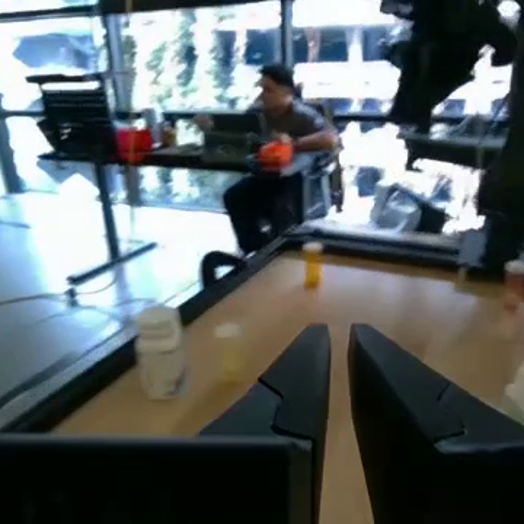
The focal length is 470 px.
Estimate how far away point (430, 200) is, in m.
3.74
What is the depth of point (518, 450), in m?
0.04
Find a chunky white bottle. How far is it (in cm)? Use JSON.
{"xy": [157, 344], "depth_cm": 45.1}
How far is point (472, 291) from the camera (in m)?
0.69
